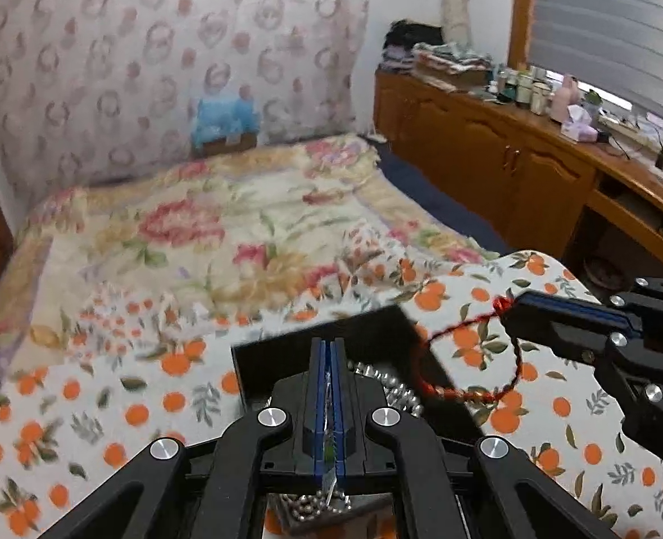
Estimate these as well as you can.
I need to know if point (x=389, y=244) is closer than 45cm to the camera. no
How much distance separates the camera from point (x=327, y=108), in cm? 193.9cm
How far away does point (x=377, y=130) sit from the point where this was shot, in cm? 219.5cm
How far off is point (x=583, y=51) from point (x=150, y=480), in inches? 77.1in
